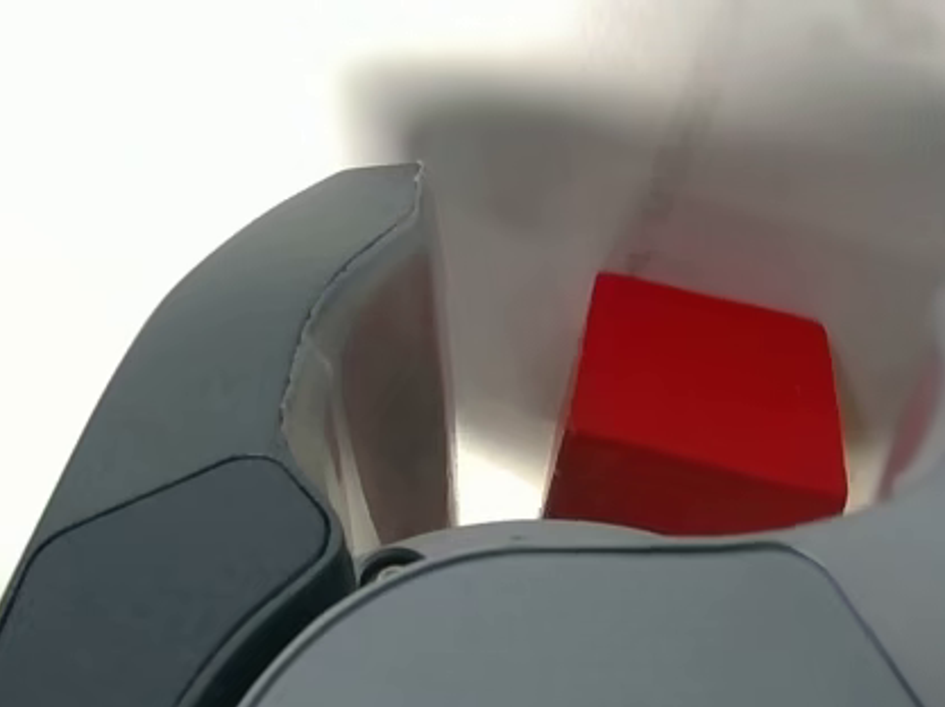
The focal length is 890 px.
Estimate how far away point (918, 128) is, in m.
0.13
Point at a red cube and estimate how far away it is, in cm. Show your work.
Location: (696, 368)
Opposite edges: (573, 393), (840, 453)
Size in the image = √((840 − 573)² + (453 − 393)²) = 274 px
True size ≈ 3.7 cm
Distance from the camera = focal length × true size / size in the image = 890 × 3.7 / 274 = 12.0 cm
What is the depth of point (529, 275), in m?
0.16
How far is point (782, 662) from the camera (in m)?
0.05
